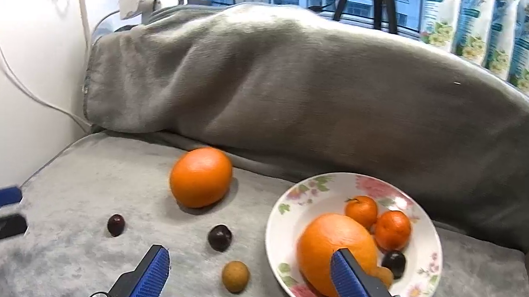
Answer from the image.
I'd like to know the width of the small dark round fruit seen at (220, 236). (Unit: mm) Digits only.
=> 25
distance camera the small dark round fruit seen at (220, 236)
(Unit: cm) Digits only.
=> 23.0
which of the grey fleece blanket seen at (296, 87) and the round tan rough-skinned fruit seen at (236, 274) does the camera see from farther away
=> grey fleece blanket
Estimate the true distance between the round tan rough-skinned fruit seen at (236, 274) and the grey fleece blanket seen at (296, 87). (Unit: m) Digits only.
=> 0.187
